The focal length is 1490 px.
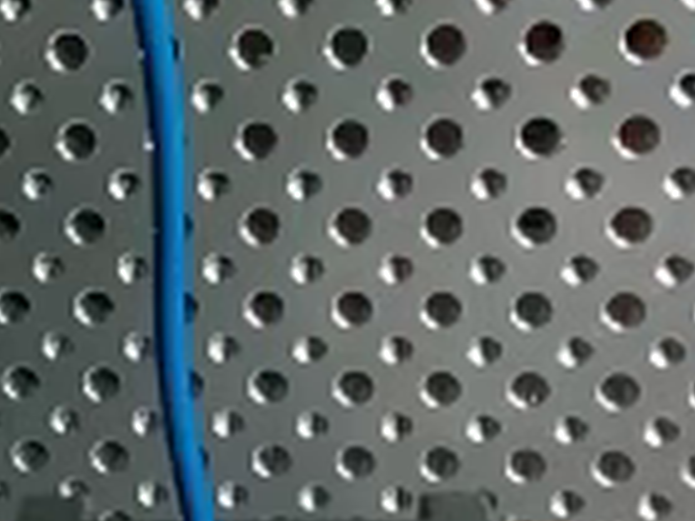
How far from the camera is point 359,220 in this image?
33.5cm

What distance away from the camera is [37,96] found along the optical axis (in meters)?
0.327

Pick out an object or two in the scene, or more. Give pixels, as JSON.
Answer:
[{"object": "blue cable", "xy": [161, 176]}]

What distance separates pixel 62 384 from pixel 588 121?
135mm

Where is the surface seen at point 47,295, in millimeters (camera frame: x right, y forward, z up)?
(-69, 342, -8)

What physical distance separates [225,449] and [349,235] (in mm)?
62

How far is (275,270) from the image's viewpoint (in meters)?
0.336

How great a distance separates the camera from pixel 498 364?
34.3cm

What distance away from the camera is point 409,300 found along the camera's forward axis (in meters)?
0.338

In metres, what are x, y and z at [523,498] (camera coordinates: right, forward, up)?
(0.042, 0.356, -0.057)

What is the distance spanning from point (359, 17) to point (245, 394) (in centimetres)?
9.4

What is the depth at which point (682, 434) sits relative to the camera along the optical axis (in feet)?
1.137

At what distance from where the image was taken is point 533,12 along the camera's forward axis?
308mm

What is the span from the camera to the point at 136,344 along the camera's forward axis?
0.350 m

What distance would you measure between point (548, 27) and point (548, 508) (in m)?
0.115
